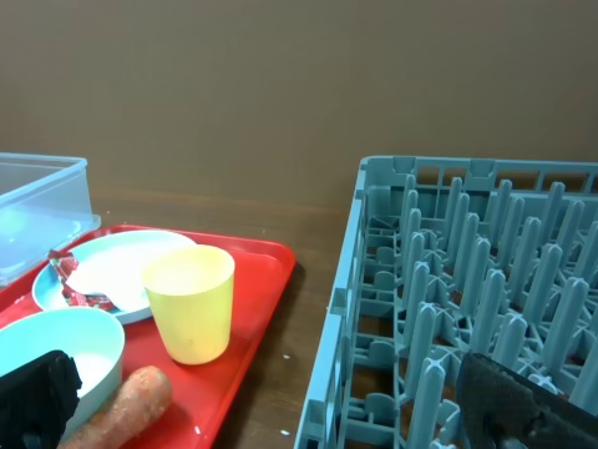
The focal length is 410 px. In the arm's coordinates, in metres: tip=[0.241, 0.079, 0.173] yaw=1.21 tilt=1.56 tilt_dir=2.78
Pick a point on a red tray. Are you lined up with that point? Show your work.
Red tray: at (207, 384)
Going straight down, the gripper lands: below the picture
Gap right in the picture ≈ -0.055 m
Gap up in the picture ≈ 0.169 m
Picture right, in the arm's axes = (cos(yaw), sin(yaw)) = (cos(1.21), sin(1.21)) = (0.353, 0.936)
Picture up, in the arm's axes = (-sin(yaw), cos(yaw)) = (-0.936, 0.353)
Move = gap right × picture right + gap up × picture up = -0.055 × (0.353, 0.936) + 0.169 × (-0.936, 0.353) = (-0.178, 0.008) m
Target = tip + move = (0.241, 0.079) + (-0.178, 0.008) = (0.063, 0.087) m
Length of the move = √((-0.178)² + 0.008²) = 0.178 m
Lined up (within 0.02 m)? 0.178 ≥ 0.02, so no
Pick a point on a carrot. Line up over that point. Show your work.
Carrot: at (140, 400)
Going straight down, the gripper lands: below the picture
Gap right in the picture ≈ -0.093 m
Gap up in the picture ≈ 0.126 m
Picture right, in the arm's axes = (cos(yaw), sin(yaw)) = (cos(1.21), sin(1.21)) = (0.353, 0.936)
Picture up, in the arm's axes = (-sin(yaw), cos(yaw)) = (-0.936, 0.353)
Move = gap right × picture right + gap up × picture up = -0.093 × (0.353, 0.936) + 0.126 × (-0.936, 0.353) = (-0.151, -0.043) m
Target = tip + move = (0.241, 0.079) + (-0.151, -0.043) = (0.090, 0.036) m
Length of the move = √((-0.151)² + (-0.043)²) = 0.157 m
Lined up before the move (within 0.02 m)? 0.157 ≥ 0.02, so no
